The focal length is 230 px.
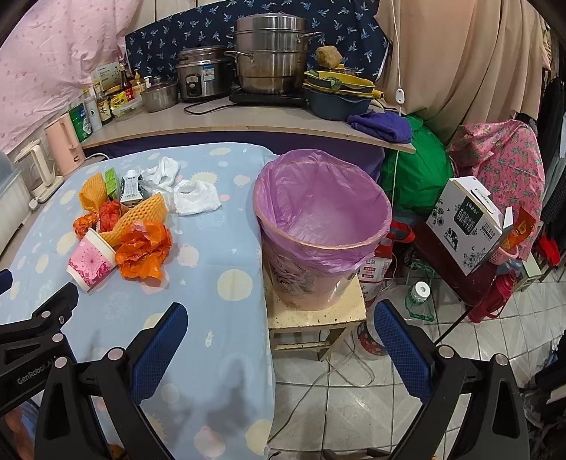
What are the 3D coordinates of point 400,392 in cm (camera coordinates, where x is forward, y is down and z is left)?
(72.8, 70.8, -52.5)

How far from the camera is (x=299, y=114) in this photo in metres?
0.701

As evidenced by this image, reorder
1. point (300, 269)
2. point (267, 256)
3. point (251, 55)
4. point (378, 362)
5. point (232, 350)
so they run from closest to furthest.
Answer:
point (232, 350), point (300, 269), point (267, 256), point (251, 55), point (378, 362)

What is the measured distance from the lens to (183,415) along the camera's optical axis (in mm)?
172

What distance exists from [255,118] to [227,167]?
0.259m

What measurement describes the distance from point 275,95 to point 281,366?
3.489 feet

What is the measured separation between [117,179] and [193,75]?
0.631m

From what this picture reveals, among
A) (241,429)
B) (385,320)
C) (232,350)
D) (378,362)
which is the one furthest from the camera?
(378,362)

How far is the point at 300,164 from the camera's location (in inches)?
18.61

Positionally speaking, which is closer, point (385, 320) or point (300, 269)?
point (385, 320)

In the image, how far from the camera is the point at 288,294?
47.8 centimetres

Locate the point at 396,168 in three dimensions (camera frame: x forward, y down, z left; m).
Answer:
(0.733, -0.222, -0.405)

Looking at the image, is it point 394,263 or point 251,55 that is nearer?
point 251,55

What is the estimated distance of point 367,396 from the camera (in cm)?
73.5

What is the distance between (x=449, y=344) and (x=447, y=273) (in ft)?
1.861

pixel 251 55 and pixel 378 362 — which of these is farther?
pixel 378 362

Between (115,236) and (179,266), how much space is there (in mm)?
117

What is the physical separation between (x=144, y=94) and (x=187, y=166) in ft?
2.197

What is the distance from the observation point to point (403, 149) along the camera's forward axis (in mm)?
576

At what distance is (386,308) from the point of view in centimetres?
9.4

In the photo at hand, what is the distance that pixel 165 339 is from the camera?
81 mm

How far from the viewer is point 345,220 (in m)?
0.510

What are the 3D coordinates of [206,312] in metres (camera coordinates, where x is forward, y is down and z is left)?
(0.268, 0.105, 0.098)
